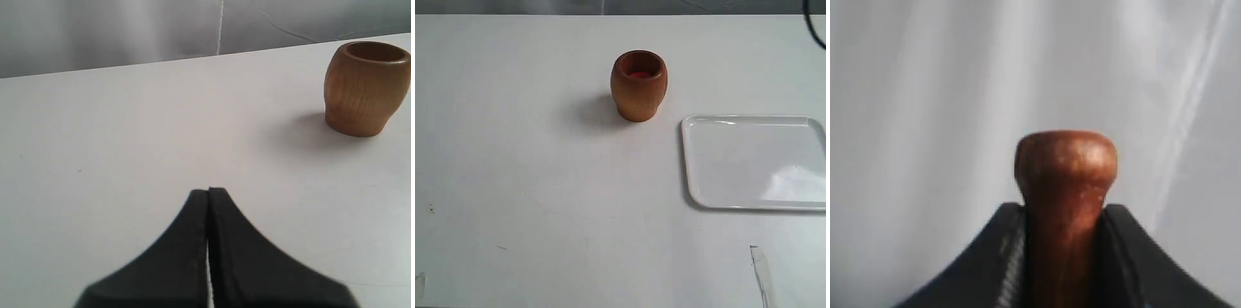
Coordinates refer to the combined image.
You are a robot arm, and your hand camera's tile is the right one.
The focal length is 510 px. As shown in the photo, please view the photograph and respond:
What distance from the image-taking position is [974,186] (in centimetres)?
67.1

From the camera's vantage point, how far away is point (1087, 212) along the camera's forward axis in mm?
109

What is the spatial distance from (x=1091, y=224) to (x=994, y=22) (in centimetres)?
54.2

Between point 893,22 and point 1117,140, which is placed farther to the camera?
point 893,22

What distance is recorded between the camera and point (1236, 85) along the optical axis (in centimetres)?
51.3

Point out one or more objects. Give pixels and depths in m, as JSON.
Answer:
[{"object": "dark reddish-brown pestle", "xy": [1065, 181], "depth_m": 0.107}]

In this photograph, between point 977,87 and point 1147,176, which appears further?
point 977,87

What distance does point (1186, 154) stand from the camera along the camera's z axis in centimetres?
54.7

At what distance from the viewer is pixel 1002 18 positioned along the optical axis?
1.999 ft

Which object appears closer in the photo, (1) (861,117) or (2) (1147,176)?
(2) (1147,176)

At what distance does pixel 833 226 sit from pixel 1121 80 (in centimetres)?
50.4

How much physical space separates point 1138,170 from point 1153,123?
0.184 ft

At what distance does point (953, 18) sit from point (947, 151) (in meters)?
0.173

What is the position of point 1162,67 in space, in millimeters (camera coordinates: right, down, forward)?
(138, -94, 544)

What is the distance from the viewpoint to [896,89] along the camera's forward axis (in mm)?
703

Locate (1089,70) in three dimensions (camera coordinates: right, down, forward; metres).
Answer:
(0.062, -0.096, 0.578)

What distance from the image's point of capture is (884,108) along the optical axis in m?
0.717

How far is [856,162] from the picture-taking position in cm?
75.7
